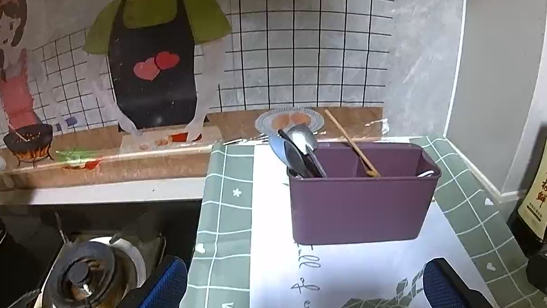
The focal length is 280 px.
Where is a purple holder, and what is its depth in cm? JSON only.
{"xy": [344, 207], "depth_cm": 32.8}
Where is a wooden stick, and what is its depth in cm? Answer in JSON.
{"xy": [354, 146], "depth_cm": 36.0}
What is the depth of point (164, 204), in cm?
41.9
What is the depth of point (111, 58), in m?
0.361
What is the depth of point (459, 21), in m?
0.392
